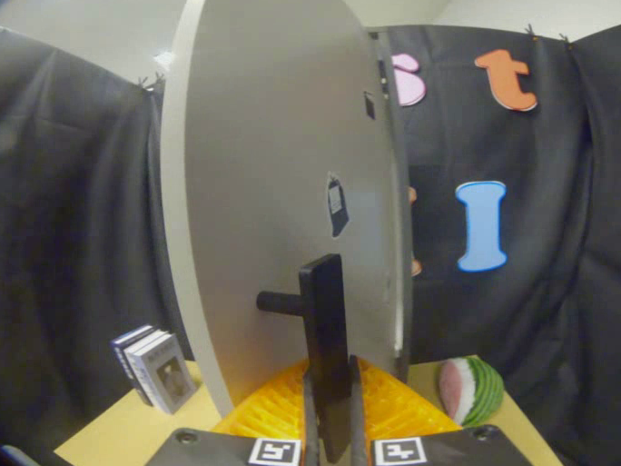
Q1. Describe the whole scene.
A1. A gripper with orange fingers is at the black handle of a tall grey door panel standing on a yellowish tabletop. Black curtains hang behind it, with colourful letter shapes on the right-hand side. Other objects rest on the table on either side of the panel.

Q2. How far is the spot at pixel [515, 157] from where the picture was taken? Reply in plain English.
A2. Roughly 77.1 centimetres from the viewpoint.

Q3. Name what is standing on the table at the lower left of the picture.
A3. A pair of books is standing upright there.

Q4. Determine whether the rounded watermelon-slice toy @ [470, 391] or the spot at pixel [540, 342] is closer to the camera. Reply in plain English.
A4. The rounded watermelon-slice toy @ [470, 391].

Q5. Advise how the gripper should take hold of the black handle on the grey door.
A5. Close the fingers squarely around the handle's flat bar and keep a steady grip before moving the door slowly.

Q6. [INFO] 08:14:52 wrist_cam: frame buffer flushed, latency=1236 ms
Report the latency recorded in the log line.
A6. 1236 ms

